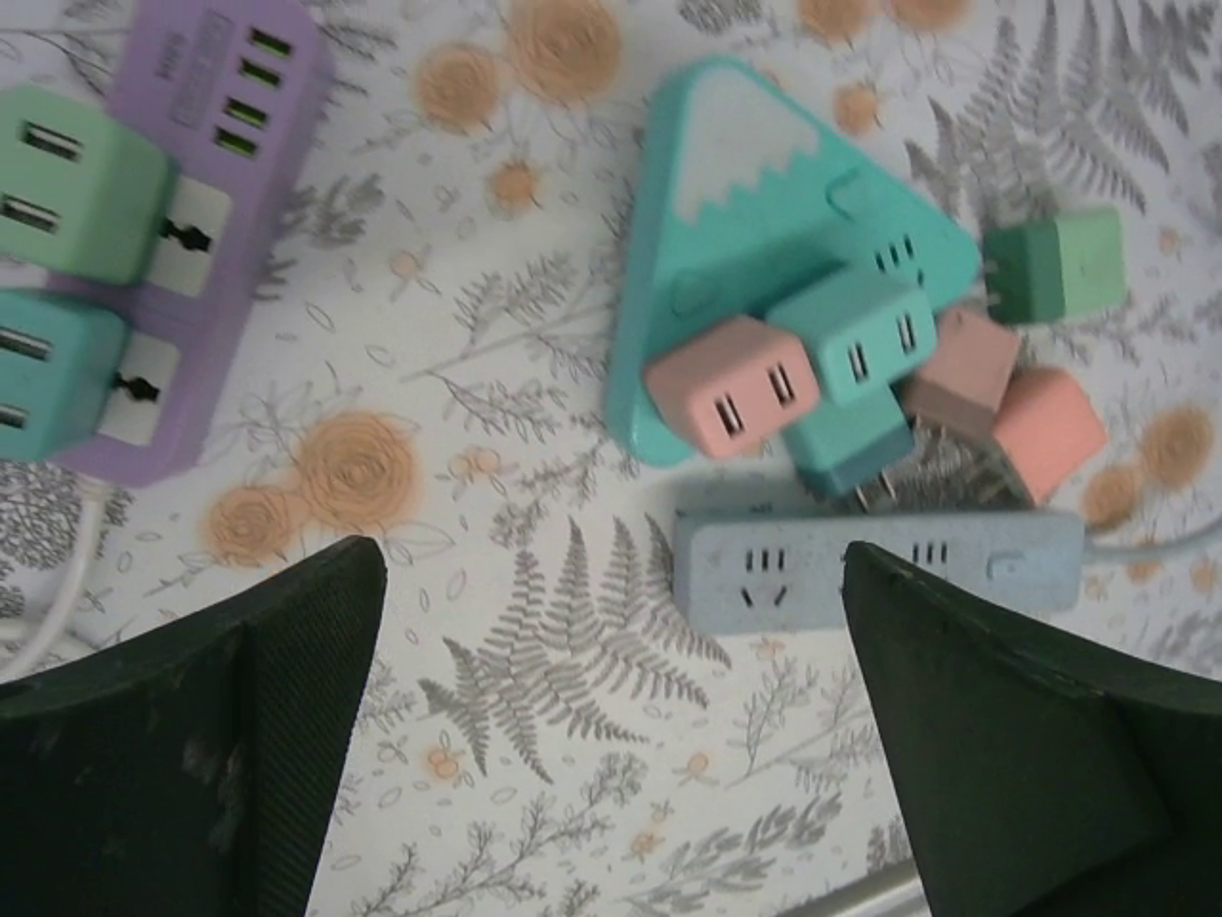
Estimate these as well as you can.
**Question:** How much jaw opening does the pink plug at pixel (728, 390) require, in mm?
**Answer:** 46mm

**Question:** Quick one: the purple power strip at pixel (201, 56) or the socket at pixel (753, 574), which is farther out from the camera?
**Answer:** The socket

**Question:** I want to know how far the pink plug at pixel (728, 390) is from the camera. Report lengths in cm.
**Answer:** 21.5cm

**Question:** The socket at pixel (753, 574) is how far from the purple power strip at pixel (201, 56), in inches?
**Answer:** 9.8in

